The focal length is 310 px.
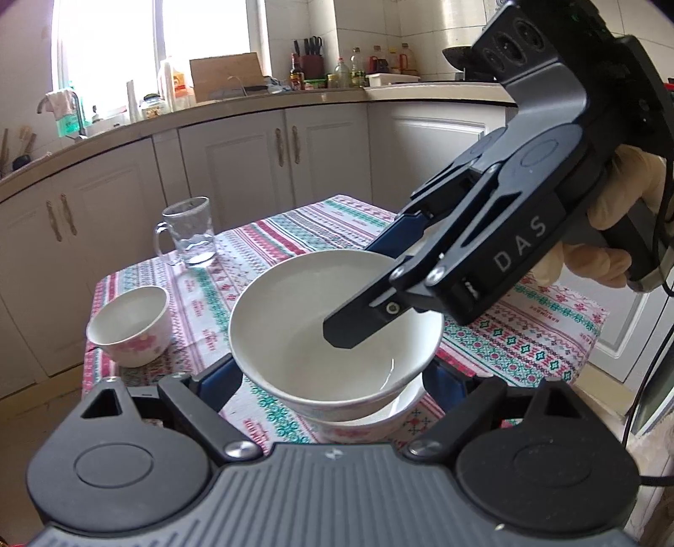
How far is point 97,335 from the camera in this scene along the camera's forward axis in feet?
0.898

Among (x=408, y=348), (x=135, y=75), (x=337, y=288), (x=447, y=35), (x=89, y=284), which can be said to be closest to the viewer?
(x=408, y=348)

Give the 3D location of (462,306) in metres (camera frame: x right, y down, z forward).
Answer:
(0.037, 0.007, 0.086)

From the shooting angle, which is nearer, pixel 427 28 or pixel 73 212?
pixel 73 212

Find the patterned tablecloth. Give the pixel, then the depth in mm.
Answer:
(294,240), 530 mm

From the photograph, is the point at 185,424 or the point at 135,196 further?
the point at 135,196

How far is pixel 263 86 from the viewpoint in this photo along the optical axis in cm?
128.3

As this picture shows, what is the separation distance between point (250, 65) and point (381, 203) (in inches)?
37.70

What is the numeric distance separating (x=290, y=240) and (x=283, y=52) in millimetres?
1377

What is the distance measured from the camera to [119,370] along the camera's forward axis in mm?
285

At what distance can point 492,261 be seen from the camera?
0.081 m

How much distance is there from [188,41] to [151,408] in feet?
5.722

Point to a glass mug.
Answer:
(189,234)

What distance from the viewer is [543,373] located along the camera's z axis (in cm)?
23.1

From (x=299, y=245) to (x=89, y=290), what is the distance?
86.3 cm

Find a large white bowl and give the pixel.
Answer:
(288, 322)

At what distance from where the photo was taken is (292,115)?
1.024m

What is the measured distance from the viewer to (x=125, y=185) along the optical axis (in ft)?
2.643

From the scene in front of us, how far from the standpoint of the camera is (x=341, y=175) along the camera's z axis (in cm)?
124.4

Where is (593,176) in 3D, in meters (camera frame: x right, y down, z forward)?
(0.081, -0.033, 0.069)
